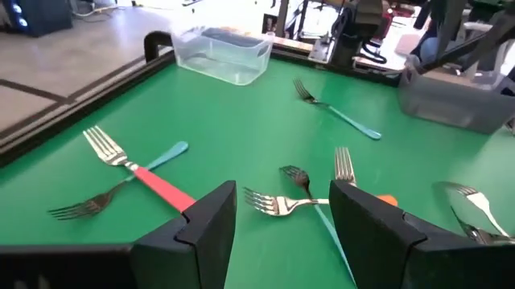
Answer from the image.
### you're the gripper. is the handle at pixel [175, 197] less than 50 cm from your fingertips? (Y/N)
Y

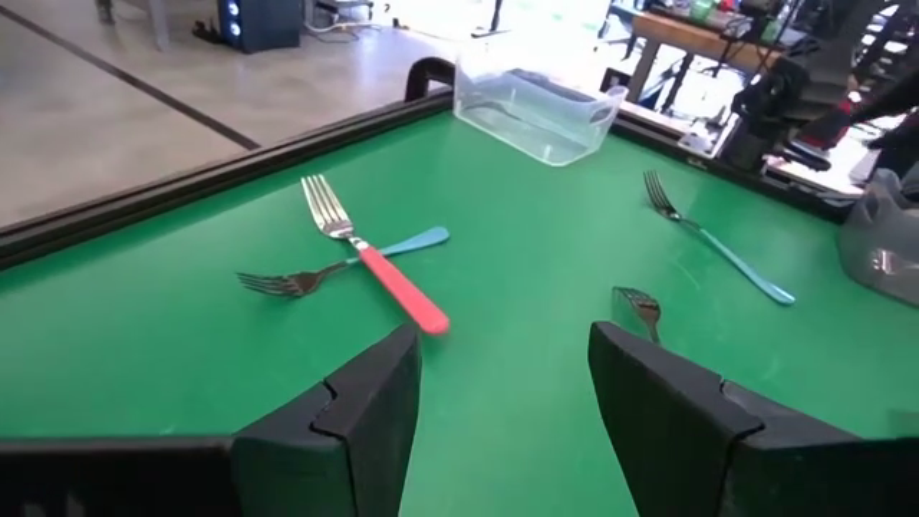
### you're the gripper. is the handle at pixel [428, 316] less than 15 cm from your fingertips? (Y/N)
N

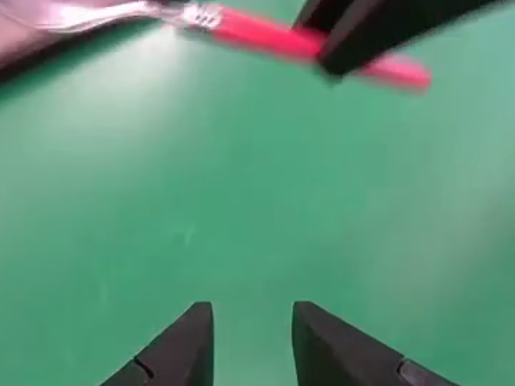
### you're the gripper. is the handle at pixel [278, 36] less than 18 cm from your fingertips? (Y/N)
Y

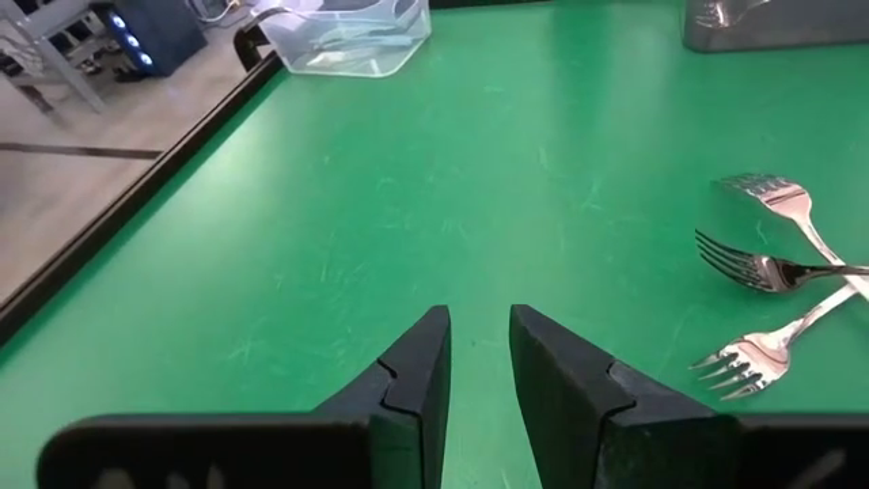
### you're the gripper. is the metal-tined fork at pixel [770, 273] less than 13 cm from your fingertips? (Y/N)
N

